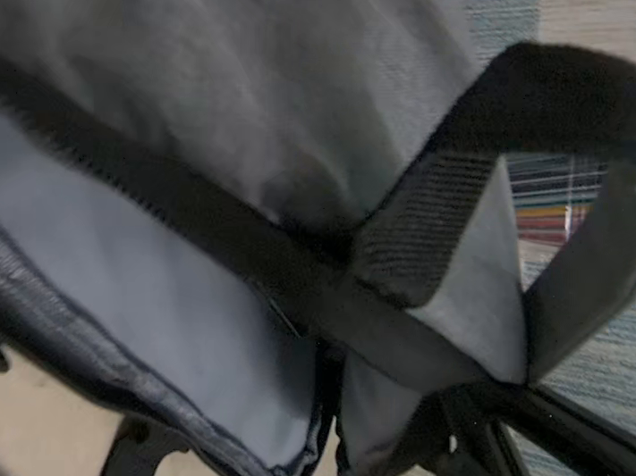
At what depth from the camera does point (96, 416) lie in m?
0.21

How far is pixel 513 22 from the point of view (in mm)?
714

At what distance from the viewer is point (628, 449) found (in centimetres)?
20.6

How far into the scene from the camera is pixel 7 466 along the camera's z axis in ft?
0.58
